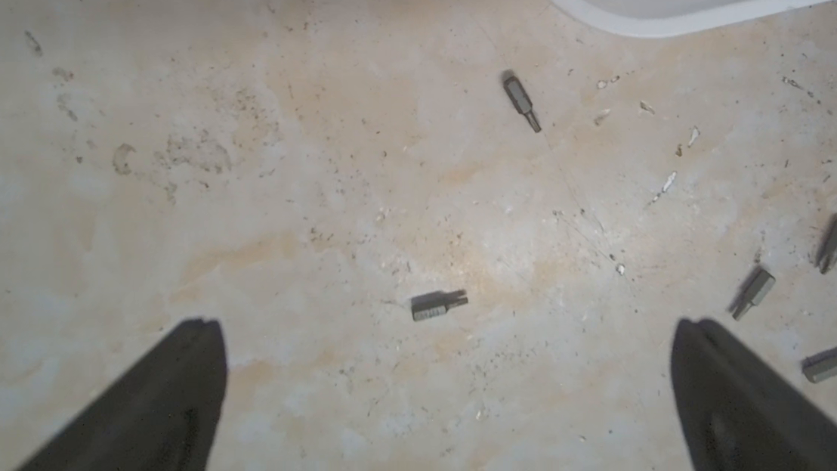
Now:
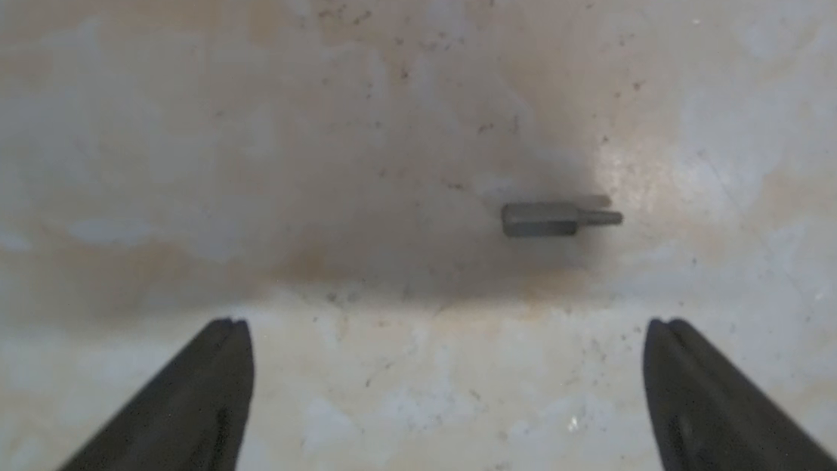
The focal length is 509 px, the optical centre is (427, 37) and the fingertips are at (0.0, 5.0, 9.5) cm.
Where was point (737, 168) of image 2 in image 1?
[519, 262]
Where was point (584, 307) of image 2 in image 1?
[466, 349]
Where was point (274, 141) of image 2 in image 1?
[302, 300]
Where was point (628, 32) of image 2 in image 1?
[447, 214]
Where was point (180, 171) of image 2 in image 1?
[262, 324]
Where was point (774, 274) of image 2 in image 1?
[557, 310]
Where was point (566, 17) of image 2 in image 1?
[418, 215]
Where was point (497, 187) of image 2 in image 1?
[407, 298]
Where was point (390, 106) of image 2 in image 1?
[350, 272]
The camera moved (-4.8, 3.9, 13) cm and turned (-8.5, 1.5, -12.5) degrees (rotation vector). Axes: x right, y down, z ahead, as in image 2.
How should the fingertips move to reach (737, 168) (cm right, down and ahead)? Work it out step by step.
Same point in image 1: (519, 262)
Lens distortion: small
Corrected for the turn = (519, 262) rotated by (8.5, -1.5, 12.5) degrees = (461, 189)
Disparity in x = 461 - 737 = -276 px
Pixels from centre = 461 - 427 = 34 px
Depth = (focal length × move right - pixels from centre × move ahead) / disparity = (509 × (-4.8) - 34 × 13) / (-276) = (-2443.2 - 442) / (-276) = -2885.2 / (-276) = 10.5 cm
Right of the camera ≈ 6.4 cm
Down from the camera ≈ 2.5 cm
From the fingertips = (right, down, depth) - fingertips = (6.4, 2.5, 10.5) - (0.0, 5.0, 9.5) = (6.4, -2.5, 1.0) cm
If I closed now, would that point be between the fingertips? no
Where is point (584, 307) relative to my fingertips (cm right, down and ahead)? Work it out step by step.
Same point in image 1: (466, 349)
Lens distortion: small
Corrected for the turn = (466, 349) rotated by (8.5, -1.5, 12.5) degrees = (395, 253)
Disparity in x = 395 - 584 = -189 px
Pixels from centre = 395 - 427 = -32 px
Depth = (focal length × move right - pixels from centre × move ahead) / disparity = (509 × (-4.8) - (-32) × 13) / (-189) = (-2443.2 - (-416)) / (-189) = -2027.2 / (-189) = 10.7 cm
Right of the camera ≈ 3.3 cm
Down from the camera ≈ 5.3 cm
From the fingertips = (right, down, depth) - fingertips = (3.3, 5.3, 10.7) - (0.0, 5.0, 9.5) = (3.3, 0.3, 1.2) cm
If I closed now, would that point be between the fingertips? maybe
